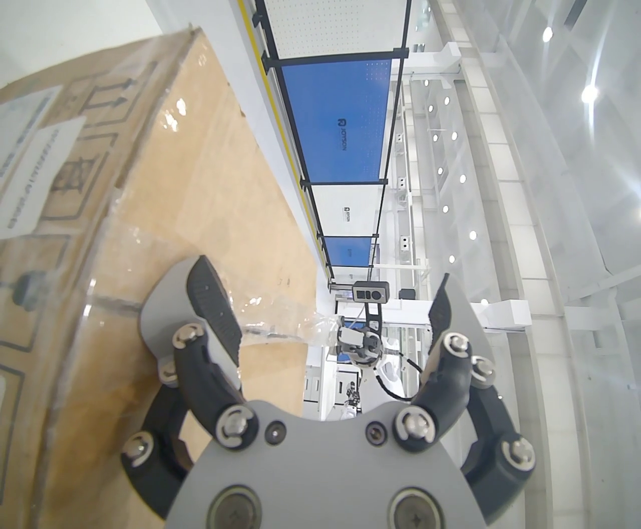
Question: Which of the point at (227, 157) or the point at (371, 250) is the shorter distance from the camera?
[A] the point at (227, 157)
[B] the point at (371, 250)
Answer: A

Question: how far away is the point at (134, 229) from the camera in this shot
[A] 47mm
[B] 102mm
[C] 69mm
Answer: C

Question: What's the depth of the point at (197, 371) in this frame?
[A] 67mm
[B] 38mm
Answer: A

Question: Find the distance between the point at (194, 116) and the camera.
[A] 87mm
[B] 43mm
[C] 360mm
[D] 177mm
Answer: A

